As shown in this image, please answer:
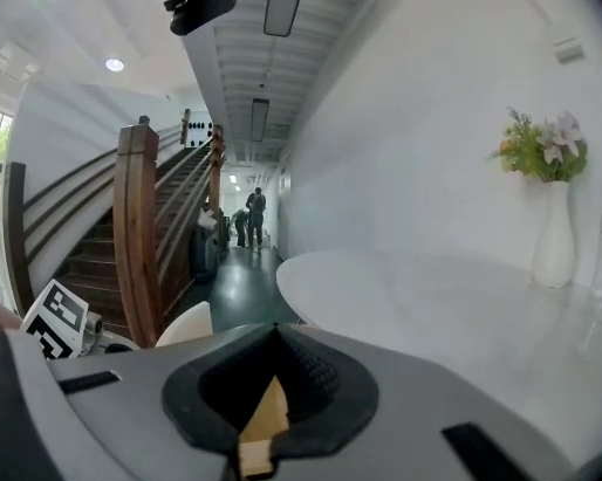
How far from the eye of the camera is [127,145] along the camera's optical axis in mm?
563

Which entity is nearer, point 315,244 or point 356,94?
point 356,94

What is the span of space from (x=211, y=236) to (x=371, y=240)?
202.5 cm

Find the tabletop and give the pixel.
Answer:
(435, 294)

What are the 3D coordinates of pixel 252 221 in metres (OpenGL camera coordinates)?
(-1.175, 0.459, -4.170)

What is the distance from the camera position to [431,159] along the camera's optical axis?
0.609 m

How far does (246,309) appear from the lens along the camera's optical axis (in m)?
1.644

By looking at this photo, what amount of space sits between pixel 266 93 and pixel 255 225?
9.333 feet

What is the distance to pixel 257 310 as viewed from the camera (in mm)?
1638

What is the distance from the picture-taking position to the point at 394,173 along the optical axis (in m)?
0.826

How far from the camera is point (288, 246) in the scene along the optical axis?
3.125 metres

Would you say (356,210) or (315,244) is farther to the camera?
(315,244)

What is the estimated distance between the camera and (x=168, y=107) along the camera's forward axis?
2917 millimetres

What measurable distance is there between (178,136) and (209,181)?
2.931m

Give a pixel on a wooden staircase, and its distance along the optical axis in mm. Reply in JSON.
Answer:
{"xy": [129, 249], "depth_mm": 645}

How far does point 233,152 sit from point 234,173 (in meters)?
0.525

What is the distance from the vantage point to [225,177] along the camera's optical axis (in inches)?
157.30

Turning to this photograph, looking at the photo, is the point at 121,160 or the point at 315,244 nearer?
the point at 121,160

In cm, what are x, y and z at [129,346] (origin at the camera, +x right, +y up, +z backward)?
(-25.1, -16.4, -16.9)
